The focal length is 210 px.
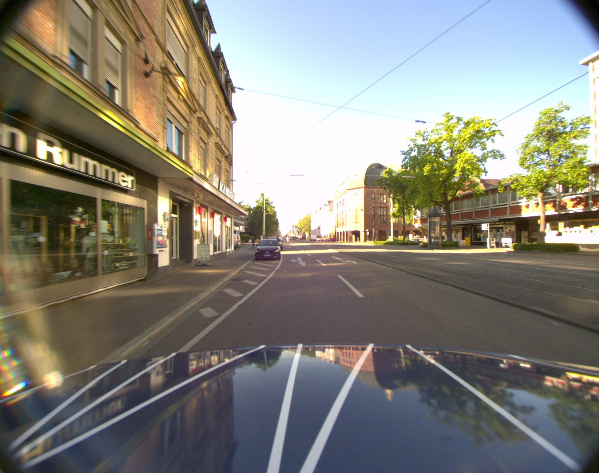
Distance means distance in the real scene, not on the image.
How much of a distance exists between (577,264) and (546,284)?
9588 millimetres

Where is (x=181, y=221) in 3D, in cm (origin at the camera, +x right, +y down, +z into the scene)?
(-593, -86, 1050)

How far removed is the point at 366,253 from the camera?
1859 centimetres

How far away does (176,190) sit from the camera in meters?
9.07

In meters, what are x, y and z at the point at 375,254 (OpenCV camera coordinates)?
(6.05, 1.28, 17.11)

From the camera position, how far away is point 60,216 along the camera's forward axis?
6.35 metres

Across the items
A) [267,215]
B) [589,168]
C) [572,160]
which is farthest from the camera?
[267,215]

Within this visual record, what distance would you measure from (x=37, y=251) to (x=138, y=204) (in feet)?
8.14

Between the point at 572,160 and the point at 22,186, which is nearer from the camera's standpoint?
the point at 22,186

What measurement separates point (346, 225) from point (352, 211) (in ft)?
20.0

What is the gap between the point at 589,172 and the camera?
19531mm

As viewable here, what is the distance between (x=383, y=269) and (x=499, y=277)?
4065mm

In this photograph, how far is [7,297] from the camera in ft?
11.9

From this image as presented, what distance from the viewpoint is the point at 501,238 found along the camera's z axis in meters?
26.8

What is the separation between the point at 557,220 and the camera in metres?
23.2

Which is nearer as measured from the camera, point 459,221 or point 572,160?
point 572,160

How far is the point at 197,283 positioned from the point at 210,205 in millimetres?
7060

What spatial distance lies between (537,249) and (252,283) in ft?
83.8

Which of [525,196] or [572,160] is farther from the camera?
[525,196]

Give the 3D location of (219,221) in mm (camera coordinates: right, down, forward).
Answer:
(-6185, -1317, 16075)

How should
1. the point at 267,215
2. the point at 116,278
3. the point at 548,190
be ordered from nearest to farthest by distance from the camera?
the point at 116,278
the point at 548,190
the point at 267,215

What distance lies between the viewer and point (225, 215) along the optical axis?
16.9 m

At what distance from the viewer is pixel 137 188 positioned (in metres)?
6.62
